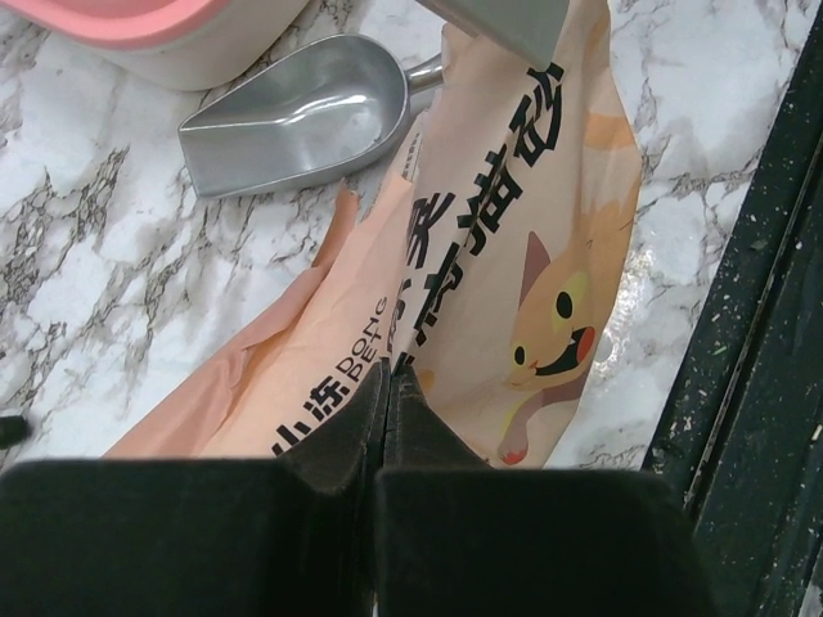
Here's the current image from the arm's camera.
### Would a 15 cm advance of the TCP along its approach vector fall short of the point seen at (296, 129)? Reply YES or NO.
YES

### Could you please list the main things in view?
Scoop, printed bag, pink-rimmed container, marbled surface, dark gripper

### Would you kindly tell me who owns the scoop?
I'm sorry, but the photo can't show who owns it.

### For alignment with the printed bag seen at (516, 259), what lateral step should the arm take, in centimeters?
3.9 to the right

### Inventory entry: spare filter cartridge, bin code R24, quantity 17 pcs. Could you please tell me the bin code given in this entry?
R24

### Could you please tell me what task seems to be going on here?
A gripper seems to be grasping or handling a flexible item on a marbled surface.

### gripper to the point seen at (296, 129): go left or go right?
left

